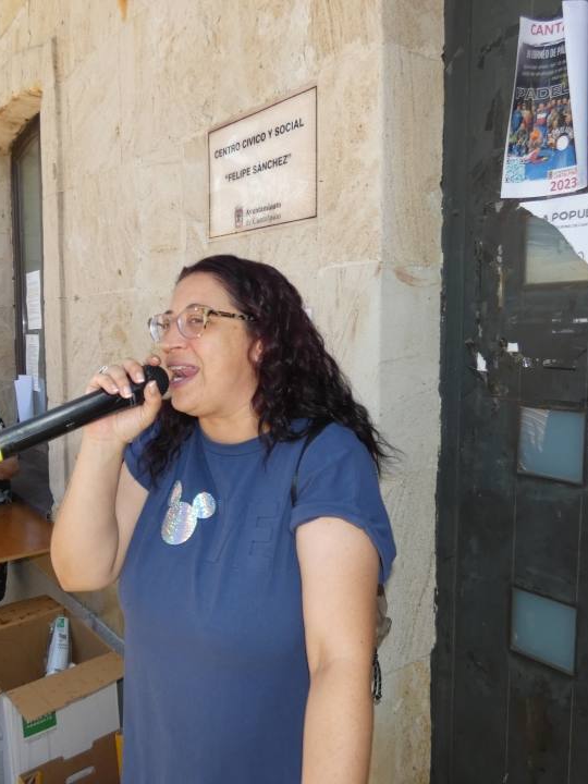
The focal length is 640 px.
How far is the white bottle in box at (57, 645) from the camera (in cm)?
301.8
